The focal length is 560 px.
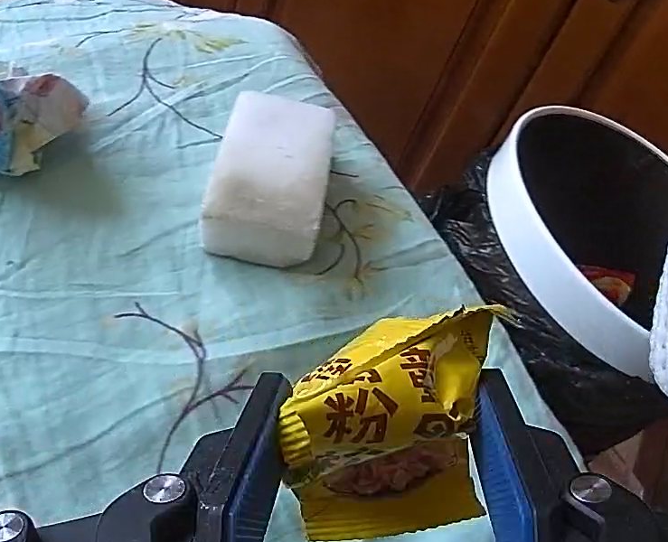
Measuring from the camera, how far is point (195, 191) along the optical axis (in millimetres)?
252

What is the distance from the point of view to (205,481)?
0.280 feet

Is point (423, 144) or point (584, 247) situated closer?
point (584, 247)

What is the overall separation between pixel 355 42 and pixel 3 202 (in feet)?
2.048

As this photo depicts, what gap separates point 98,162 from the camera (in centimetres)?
24.7

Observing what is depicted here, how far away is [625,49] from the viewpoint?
54.2cm

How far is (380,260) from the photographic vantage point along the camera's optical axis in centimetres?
25.2

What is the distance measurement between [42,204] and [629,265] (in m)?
0.408

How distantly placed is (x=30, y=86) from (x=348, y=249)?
16.3 centimetres

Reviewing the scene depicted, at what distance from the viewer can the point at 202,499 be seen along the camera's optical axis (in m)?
0.081

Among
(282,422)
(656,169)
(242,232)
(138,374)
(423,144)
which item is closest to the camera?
(282,422)

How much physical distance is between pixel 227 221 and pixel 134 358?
6.4 cm

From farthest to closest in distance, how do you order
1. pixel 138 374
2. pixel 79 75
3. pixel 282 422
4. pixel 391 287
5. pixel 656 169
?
pixel 656 169 → pixel 79 75 → pixel 391 287 → pixel 138 374 → pixel 282 422

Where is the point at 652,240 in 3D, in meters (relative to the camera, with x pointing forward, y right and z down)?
(0.384, 0.247, -0.022)

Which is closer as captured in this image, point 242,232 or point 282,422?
point 282,422

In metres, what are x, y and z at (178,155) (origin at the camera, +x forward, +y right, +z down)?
(0.264, -0.077, -0.056)

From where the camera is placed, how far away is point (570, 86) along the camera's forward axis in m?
0.608

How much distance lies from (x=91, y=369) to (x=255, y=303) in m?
0.071

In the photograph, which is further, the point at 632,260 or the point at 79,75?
the point at 632,260

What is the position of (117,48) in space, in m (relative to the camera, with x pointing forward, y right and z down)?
(0.300, -0.133, -0.132)

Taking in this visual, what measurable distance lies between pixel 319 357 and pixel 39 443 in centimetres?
11.1

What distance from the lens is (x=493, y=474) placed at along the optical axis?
0.094m

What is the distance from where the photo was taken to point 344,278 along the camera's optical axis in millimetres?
243
